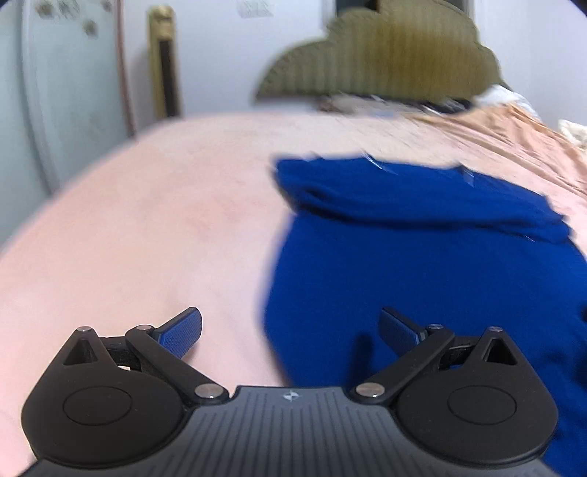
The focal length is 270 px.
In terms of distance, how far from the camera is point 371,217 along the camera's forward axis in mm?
272

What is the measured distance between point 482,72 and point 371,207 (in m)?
2.033

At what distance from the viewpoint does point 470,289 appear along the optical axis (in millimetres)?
196

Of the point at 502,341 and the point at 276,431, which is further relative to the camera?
the point at 502,341

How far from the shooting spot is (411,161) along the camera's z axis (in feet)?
1.429

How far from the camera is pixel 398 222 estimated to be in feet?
0.887

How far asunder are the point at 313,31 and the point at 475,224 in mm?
1464

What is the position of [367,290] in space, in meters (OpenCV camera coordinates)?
(0.060, 0.037, 0.201)

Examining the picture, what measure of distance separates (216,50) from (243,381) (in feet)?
5.091

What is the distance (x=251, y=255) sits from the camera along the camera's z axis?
0.239 m

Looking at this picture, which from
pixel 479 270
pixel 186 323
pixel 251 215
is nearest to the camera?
pixel 186 323

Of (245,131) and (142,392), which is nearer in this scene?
(142,392)

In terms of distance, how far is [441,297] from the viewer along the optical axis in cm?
19.2

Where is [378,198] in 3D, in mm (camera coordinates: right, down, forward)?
(106, -51, 305)

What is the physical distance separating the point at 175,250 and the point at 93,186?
0.288 metres

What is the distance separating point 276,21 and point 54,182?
1311 millimetres

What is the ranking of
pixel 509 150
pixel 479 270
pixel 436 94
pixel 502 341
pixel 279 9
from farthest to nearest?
pixel 436 94 > pixel 279 9 > pixel 509 150 > pixel 479 270 > pixel 502 341

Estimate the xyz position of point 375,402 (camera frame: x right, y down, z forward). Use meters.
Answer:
(0.021, 0.038, 0.055)

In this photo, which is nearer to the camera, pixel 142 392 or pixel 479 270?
pixel 142 392

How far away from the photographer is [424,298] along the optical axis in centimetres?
19.2

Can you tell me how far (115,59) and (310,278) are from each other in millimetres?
1585

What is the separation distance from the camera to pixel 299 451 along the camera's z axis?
0.136 feet

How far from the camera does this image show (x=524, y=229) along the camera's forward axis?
26.1 centimetres
